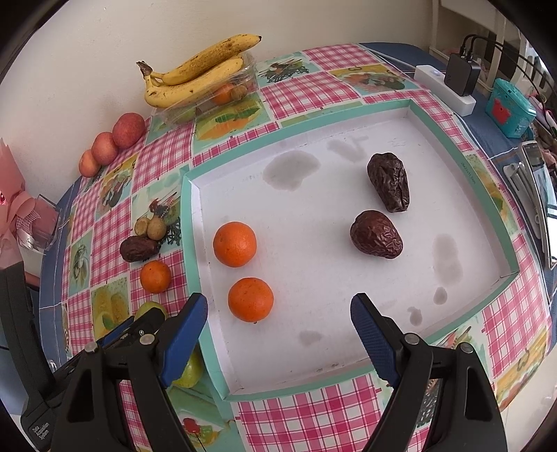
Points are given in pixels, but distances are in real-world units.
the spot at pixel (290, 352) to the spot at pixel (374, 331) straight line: 10.1cm.
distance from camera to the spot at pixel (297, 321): 16.7cm.
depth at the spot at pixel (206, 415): 15.1cm.
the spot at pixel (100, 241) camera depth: 27.5cm.
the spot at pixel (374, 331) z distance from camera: 8.0cm.
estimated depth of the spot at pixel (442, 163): 17.7cm.
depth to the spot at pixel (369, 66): 26.7cm.
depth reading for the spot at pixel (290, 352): 16.0cm.
